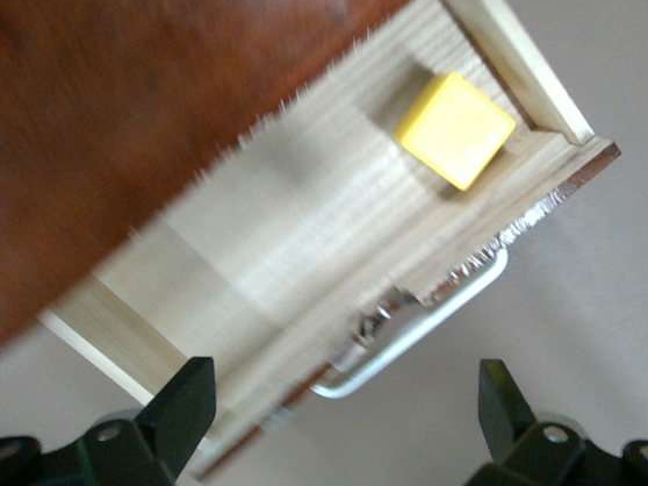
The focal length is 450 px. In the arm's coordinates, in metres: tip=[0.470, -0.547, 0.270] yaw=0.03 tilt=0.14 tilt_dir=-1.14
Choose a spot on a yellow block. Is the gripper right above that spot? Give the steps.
Yellow block: pixel (454, 129)
Where the gripper would land: (348, 253)
Gap right in the image ≈ 0.063 m
Gap up in the image ≈ 0.086 m
Image right, in the arm's axes = (cos(yaw), sin(yaw)) = (cos(0.03), sin(0.03)) = (1.000, 0.030)
Image up, in the arm's axes = (-sin(yaw), cos(yaw)) = (-0.030, 1.000)
Move = gap right × image right + gap up × image up = 0.063 × (1.000, 0.030) + 0.086 × (-0.030, 1.000) = (0.060, 0.088) m
Goal = tip + move = (0.470, -0.547) + (0.060, 0.088) = (0.530, -0.459) m
Distance to move = √(0.060² + 0.088²) = 0.107 m
Lined up (within 0.02 m)? 0.107 ≥ 0.02, so no
